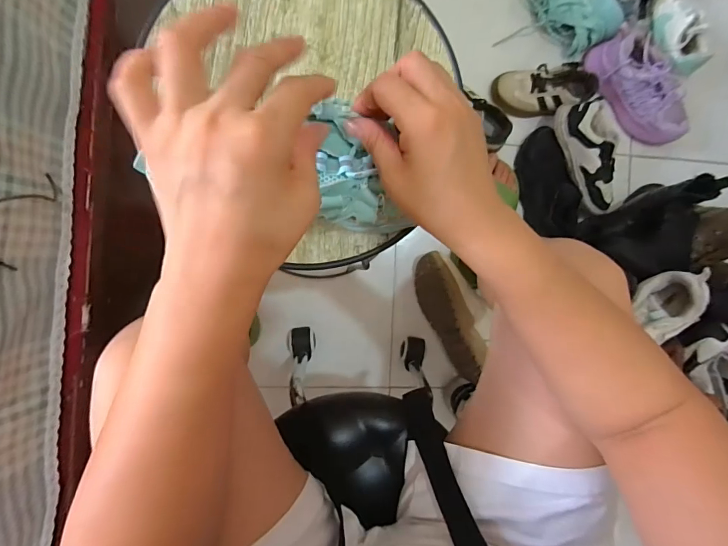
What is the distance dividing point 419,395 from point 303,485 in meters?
0.164

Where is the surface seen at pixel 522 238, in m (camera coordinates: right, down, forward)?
(0.107, -0.023, 0.257)

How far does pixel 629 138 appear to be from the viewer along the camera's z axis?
31.66 inches

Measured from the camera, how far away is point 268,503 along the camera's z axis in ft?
1.105

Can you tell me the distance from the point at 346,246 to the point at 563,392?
0.698ft

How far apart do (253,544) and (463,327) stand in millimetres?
460

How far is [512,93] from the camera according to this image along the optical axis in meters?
0.744

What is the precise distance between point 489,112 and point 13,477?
83.8 cm

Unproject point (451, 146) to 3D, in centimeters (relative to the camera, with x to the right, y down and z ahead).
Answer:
(5.4, -7.7, 23.4)

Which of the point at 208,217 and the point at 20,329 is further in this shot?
the point at 20,329

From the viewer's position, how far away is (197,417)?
9.30 inches

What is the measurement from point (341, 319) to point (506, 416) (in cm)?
46.8

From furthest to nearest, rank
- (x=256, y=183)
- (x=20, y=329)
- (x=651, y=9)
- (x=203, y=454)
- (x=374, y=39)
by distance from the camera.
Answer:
(x=651, y=9) → (x=20, y=329) → (x=374, y=39) → (x=203, y=454) → (x=256, y=183)

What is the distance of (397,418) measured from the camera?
48.4cm

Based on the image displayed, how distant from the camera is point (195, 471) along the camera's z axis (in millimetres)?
254

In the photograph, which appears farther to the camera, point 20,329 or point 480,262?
point 20,329

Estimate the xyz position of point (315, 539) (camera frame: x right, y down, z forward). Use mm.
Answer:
(-41, 234, 356)

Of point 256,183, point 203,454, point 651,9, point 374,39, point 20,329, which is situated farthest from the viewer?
point 651,9

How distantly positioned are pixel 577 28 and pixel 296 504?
91.7cm

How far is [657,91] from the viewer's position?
73.9 centimetres

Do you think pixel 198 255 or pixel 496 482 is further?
pixel 496 482

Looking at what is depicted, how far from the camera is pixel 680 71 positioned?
2.391 feet

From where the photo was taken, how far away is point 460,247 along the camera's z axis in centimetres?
25.7
